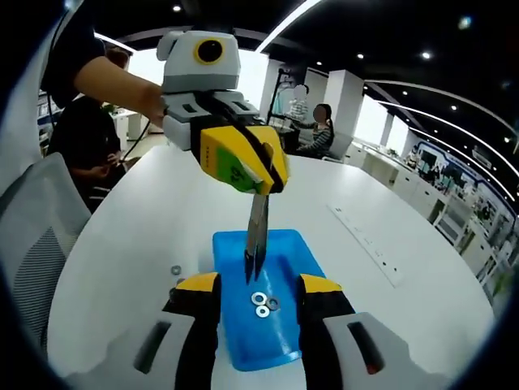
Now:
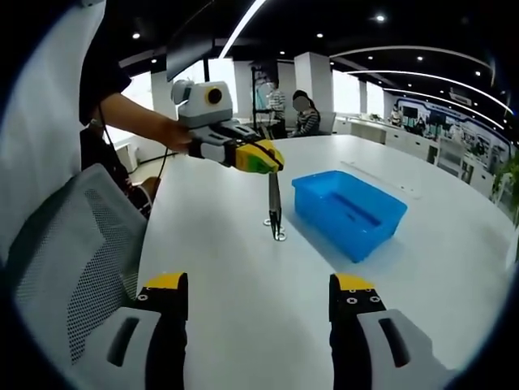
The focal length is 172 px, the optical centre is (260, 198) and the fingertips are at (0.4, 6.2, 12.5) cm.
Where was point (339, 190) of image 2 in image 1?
[289, 256]
